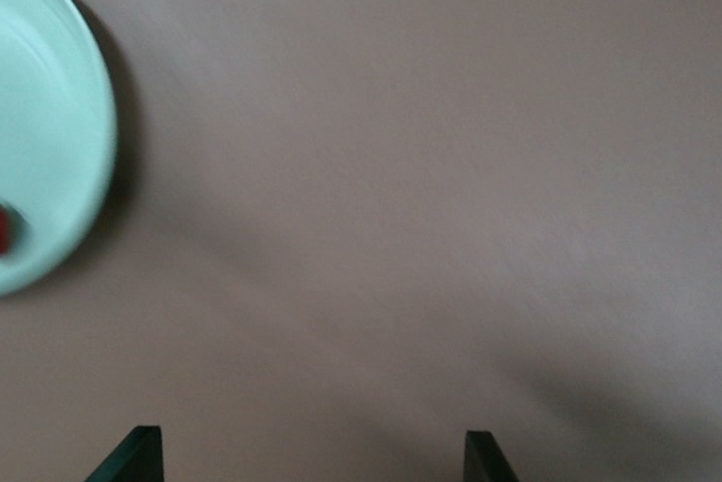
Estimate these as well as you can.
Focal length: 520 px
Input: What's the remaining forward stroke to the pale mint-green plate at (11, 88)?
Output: ~13.7 cm
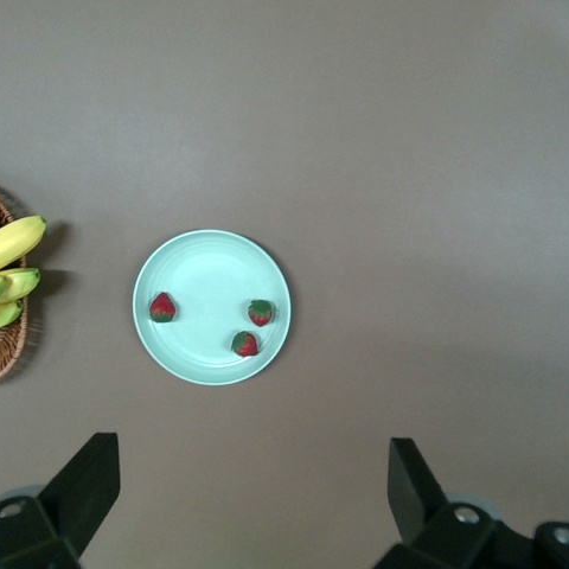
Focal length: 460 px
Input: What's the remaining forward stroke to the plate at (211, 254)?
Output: ~42.9 cm
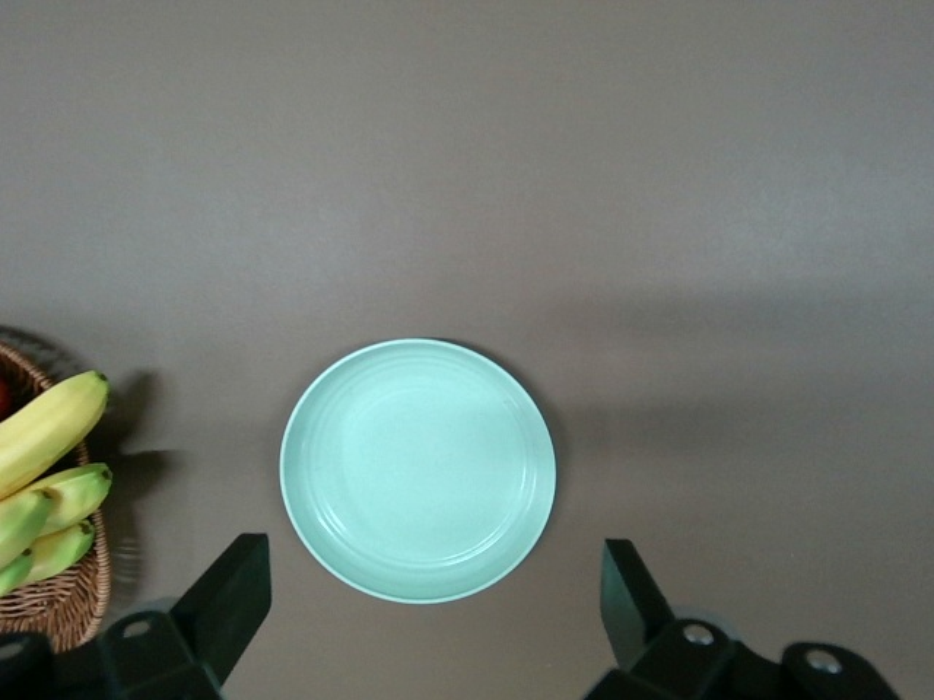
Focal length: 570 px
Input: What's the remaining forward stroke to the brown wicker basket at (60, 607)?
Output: ~26.5 cm
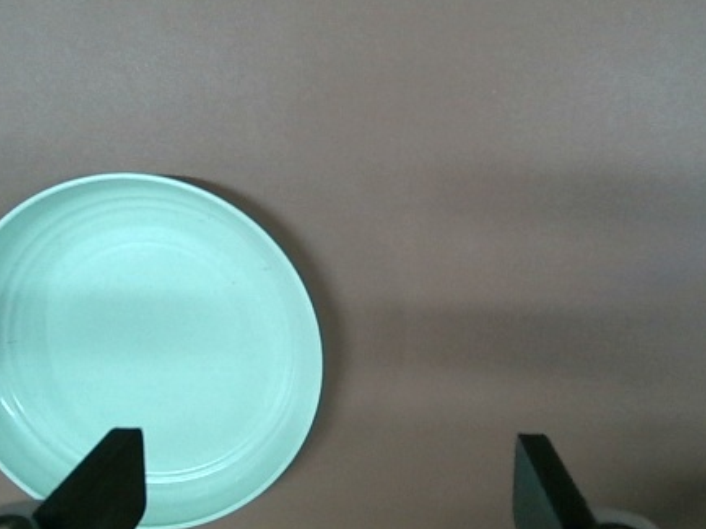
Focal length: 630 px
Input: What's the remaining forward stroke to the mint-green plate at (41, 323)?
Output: ~18.8 cm
